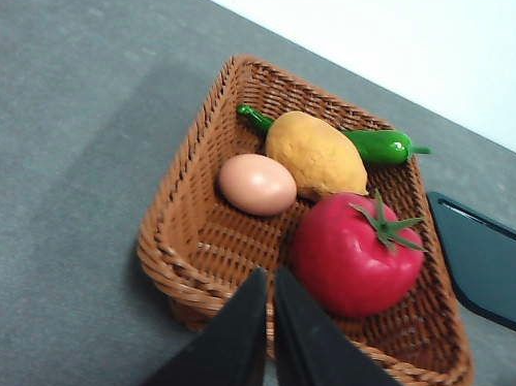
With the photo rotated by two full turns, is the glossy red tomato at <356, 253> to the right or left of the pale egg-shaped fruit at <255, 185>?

Right

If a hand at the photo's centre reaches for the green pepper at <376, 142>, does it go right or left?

Right

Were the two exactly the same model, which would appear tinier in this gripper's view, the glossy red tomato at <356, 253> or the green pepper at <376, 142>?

The green pepper

